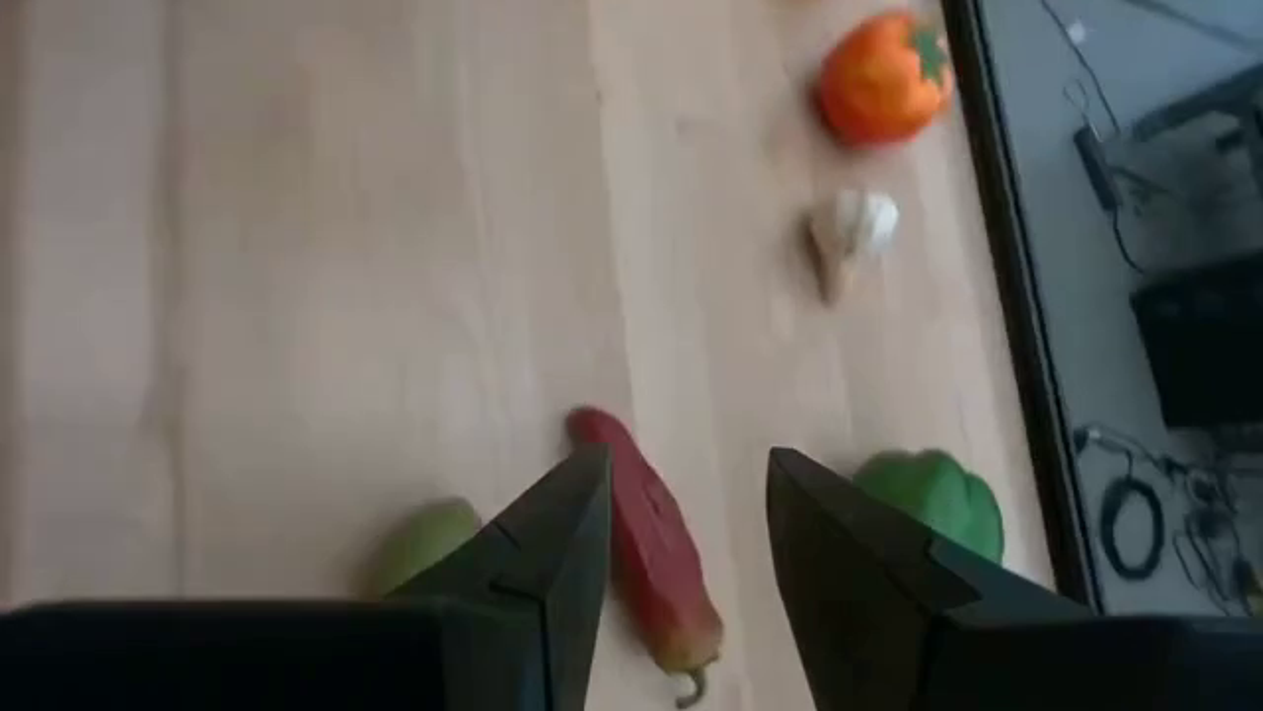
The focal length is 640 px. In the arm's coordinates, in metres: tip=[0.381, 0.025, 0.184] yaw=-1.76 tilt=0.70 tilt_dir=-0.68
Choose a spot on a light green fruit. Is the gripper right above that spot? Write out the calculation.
Light green fruit: pixel (445, 522)
Going straight down, the gripper lands at: (499, 499)
Gap right in the picture ≈ -0.026 m
Gap up in the picture ≈ -0.010 m
Picture right, in the arm's axes = (cos(yaw), sin(yaw)) = (cos(-1.76), sin(-1.76)) = (-0.188, -0.982)
Picture up, in the arm's axes = (-sin(yaw), cos(yaw)) = (0.982, -0.188)
Move = gap right * picture right + gap up * picture up = -0.026 * (-0.188, -0.982) + (-0.010) * (0.982, -0.188) = (-0.005, 0.027) m
New position = tip + move = (0.381, 0.025) + (-0.005, 0.027) = (0.376, 0.052) m
Length of the move = sqrt((-0.005)^2 + 0.027^2) = 0.027 m
Lined up (within 0.02 m)? 0.027 >= 0.02, so no
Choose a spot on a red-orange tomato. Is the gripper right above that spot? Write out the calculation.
Red-orange tomato: pixel (889, 81)
Going straight down, the gripper lands at: (499, 499)
Gap right in the picture ≈ 0.204 m
Gap up in the picture ≈ 0.239 m
Picture right, in the arm's axes = (cos(yaw), sin(yaw)) = (cos(-1.76), sin(-1.76)) = (-0.188, -0.982)
Picture up, in the arm's axes = (-sin(yaw), cos(yaw)) = (0.982, -0.188)
Move = gap right * picture right + gap up * picture up = 0.204 * (-0.188, -0.982) + 0.239 * (0.982, -0.188) = (0.196, -0.245) m
New position = tip + move = (0.381, 0.025) + (0.196, -0.245) = (0.577, -0.220) m
Length of the move = sqrt(0.196^2 + (-0.245)^2) = 0.314 m
Lined up (within 0.02 m)? 0.314 >= 0.02, so no
